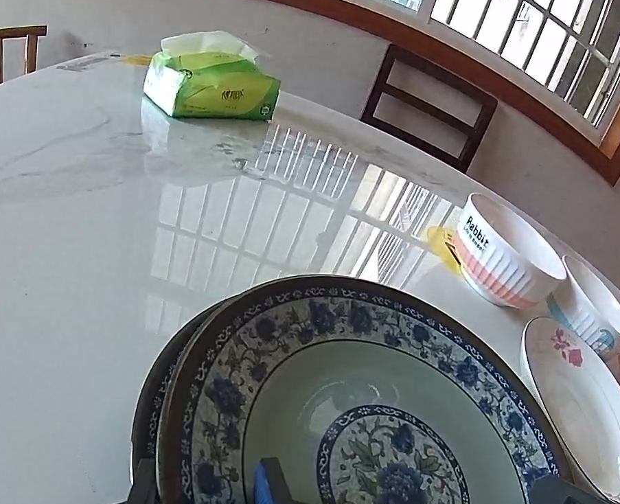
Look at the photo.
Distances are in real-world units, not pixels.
Operator: Can you measure the point at [14, 279] to the point at [485, 347]?
Robot: 0.259 metres
Operator: Where along the depth axis is the point at [360, 487], counting from the camera?
Robot: 0.140 metres
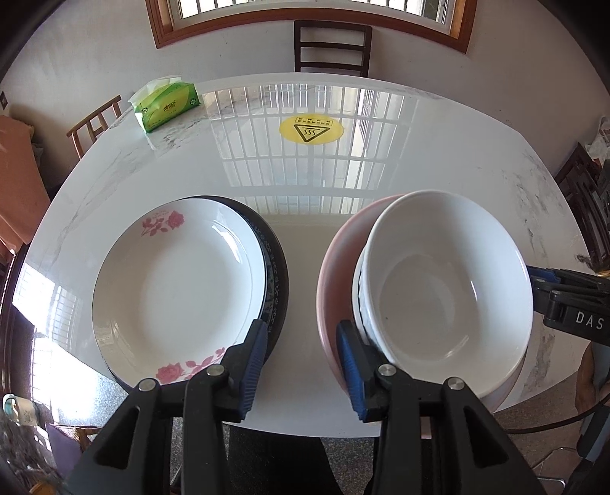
Operator: Can you measure the point at [467, 289] to the point at [191, 375]?
Robot: 0.210 metres
Operator: Where along the depth axis is the point at [159, 286], counting from the camera?
Robot: 0.184 metres
